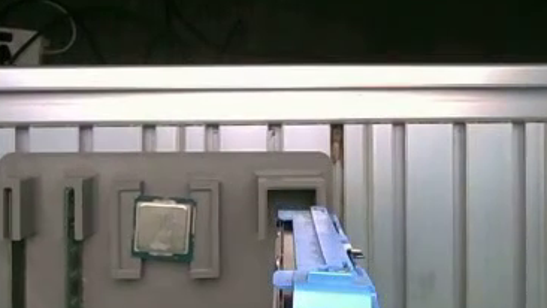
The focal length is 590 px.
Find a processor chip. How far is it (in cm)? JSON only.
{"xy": [165, 229], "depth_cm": 35.2}
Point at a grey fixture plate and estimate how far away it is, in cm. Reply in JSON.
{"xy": [54, 187], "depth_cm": 35.7}
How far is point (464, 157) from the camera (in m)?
0.382
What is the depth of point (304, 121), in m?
0.378
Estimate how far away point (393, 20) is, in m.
1.221
